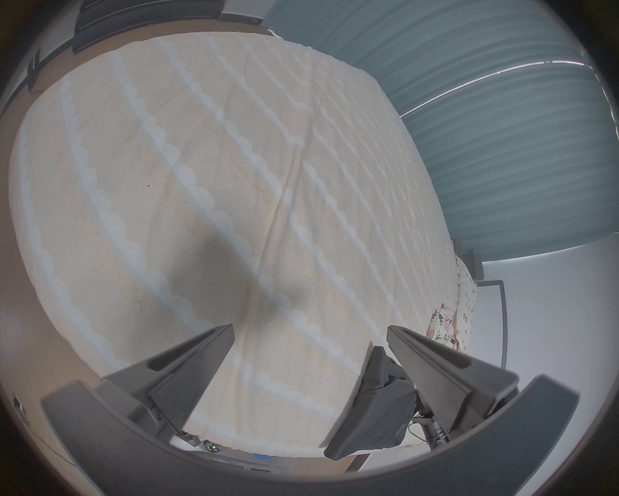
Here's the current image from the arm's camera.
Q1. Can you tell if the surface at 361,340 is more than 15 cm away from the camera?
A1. yes

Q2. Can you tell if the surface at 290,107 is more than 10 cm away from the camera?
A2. yes

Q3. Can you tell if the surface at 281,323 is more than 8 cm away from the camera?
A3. yes

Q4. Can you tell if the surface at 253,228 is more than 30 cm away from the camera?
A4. no

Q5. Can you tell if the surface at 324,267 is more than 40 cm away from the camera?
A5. no

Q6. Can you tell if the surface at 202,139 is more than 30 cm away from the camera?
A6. no

